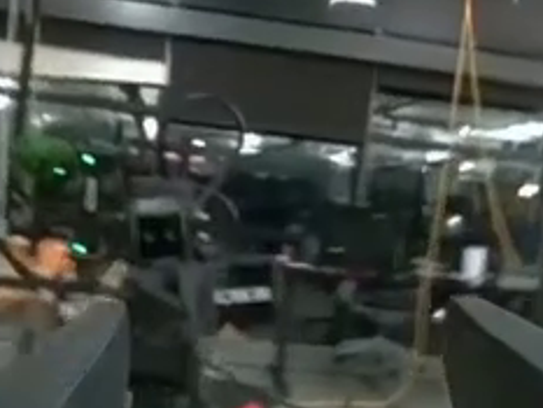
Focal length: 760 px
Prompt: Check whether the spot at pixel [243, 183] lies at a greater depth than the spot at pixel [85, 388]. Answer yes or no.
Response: yes

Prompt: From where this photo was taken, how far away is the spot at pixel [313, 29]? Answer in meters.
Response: 4.7 meters

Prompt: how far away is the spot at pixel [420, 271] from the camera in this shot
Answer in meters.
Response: 4.6 meters

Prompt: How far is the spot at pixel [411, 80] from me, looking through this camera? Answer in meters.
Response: 4.8 meters

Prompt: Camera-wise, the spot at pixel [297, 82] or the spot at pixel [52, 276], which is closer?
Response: the spot at pixel [52, 276]

